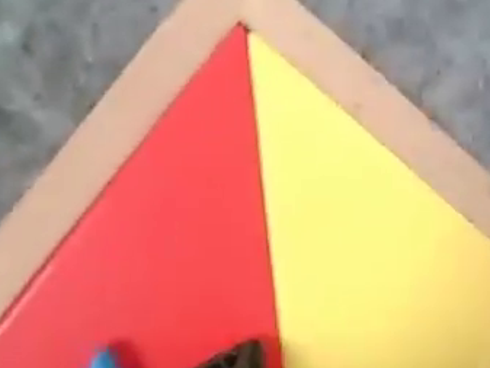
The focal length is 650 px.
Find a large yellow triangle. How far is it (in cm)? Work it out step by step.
Pixel: (380, 261)
Opposite edges: (284, 361), (434, 190)
Span in the image = √((434 - 284)² + (361 - 190)²) = 227 px
Real span ≈ 4.4 cm
Distance = focal length × real span / span in the image = 650 × 4.4 / 227 = 12.6 cm
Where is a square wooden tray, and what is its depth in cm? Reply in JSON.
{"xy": [131, 104], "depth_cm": 12.1}
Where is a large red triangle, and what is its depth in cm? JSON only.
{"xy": [149, 261], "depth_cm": 12.2}
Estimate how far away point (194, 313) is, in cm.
12.4
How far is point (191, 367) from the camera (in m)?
0.125
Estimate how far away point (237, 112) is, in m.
0.122
